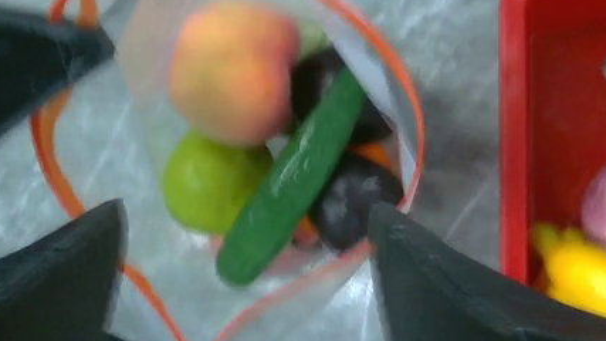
Input: With y measured upward from the image's bottom edge, which of the green cucumber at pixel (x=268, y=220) or the dark fruit at pixel (x=315, y=73) comes first when sorting by y ascending?
[a] the green cucumber [b] the dark fruit
Output: a
Input: If pixel rows were numbered from the bottom of the photo upward, which of the dark fruit at pixel (x=315, y=73) or the green cucumber would sit on a lower-numbered row?
[a] the dark fruit [b] the green cucumber
Output: b
